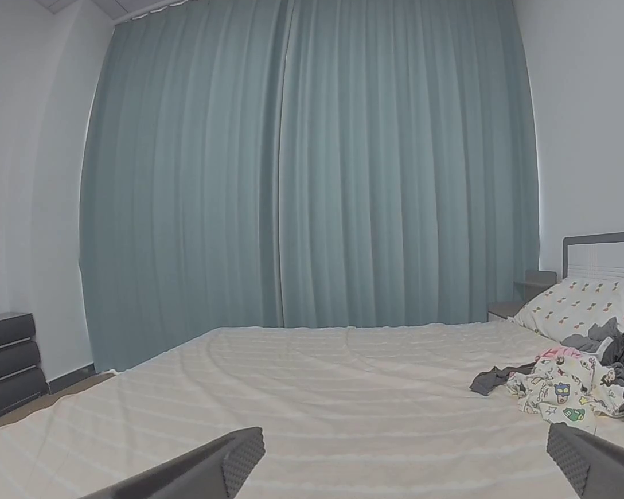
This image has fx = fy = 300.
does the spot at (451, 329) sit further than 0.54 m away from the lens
Yes.
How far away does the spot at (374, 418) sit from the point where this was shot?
0.6 m.
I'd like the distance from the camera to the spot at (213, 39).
2.0 m.
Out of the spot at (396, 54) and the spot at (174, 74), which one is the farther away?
The spot at (174, 74).
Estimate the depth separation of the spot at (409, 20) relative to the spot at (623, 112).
1.0 m.
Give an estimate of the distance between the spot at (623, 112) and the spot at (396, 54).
1.4 m.
